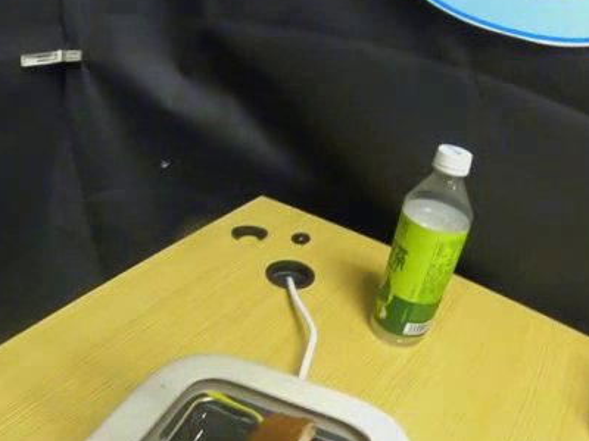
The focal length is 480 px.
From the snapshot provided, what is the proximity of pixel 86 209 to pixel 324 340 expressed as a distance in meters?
0.534

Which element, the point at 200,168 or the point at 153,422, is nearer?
the point at 153,422

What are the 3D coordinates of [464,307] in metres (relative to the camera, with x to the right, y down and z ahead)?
(0.198, 0.108, 0.525)

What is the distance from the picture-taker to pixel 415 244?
1.343 feet

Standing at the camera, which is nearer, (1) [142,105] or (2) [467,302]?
(2) [467,302]

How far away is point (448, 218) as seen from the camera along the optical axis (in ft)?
1.289

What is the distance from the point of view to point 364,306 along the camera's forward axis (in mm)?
510

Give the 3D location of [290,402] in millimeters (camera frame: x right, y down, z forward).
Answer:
(0, 84, 183)

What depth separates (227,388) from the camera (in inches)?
7.40

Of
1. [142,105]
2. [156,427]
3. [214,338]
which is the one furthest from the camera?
[142,105]

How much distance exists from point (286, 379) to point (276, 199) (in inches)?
21.64

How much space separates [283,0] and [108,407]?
58.5 centimetres

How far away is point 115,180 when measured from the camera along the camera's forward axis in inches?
30.34

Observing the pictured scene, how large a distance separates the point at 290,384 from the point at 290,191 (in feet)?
1.759

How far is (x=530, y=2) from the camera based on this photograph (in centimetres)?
44.2

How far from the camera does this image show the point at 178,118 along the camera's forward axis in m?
0.718

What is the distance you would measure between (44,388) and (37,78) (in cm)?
53.0

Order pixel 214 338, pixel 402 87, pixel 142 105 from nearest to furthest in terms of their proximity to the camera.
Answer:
pixel 214 338
pixel 402 87
pixel 142 105

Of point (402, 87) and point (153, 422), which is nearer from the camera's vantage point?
point (153, 422)

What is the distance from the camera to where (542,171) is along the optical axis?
518 mm

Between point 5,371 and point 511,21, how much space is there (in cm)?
67.0

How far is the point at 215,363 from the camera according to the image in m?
0.202

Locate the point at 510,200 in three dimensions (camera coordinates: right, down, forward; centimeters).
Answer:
(26.3, -3.7, 55.3)
